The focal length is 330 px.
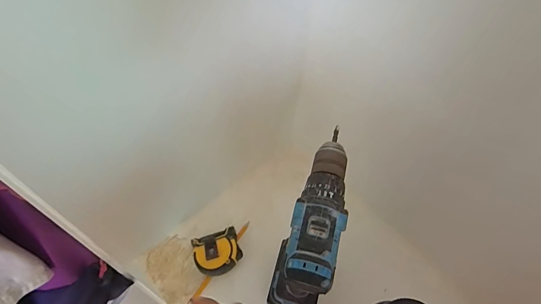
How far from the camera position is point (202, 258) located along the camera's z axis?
1.790 feet

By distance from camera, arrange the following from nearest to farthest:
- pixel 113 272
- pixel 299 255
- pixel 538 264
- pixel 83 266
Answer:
1. pixel 299 255
2. pixel 538 264
3. pixel 83 266
4. pixel 113 272

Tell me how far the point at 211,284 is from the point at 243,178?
7.90 inches

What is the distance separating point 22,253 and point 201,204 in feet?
0.891

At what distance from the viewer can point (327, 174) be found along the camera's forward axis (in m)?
0.376

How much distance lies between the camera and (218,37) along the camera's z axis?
1.447ft

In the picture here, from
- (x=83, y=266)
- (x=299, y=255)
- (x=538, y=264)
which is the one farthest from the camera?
(x=83, y=266)

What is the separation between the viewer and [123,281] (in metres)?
0.646

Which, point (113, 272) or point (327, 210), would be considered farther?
point (113, 272)

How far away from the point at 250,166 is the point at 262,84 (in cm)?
17.5

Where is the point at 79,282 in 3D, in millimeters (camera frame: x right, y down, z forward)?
(-308, 211, 535)

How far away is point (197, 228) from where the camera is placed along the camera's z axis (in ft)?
2.012

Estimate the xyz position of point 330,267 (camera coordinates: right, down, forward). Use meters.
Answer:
(0.060, 0.116, 0.331)

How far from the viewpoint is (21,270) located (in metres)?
0.451

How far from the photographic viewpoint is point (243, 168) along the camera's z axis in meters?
0.640

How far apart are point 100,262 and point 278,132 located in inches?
14.82

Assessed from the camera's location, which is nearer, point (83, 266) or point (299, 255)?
point (299, 255)

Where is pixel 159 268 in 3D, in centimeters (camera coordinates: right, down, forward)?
(-19.3, 20.2, 57.3)

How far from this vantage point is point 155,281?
561 millimetres

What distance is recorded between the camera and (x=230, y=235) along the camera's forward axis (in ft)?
1.890

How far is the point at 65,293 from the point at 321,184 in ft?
1.563

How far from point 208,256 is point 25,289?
25.0cm

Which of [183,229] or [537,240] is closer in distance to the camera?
[537,240]
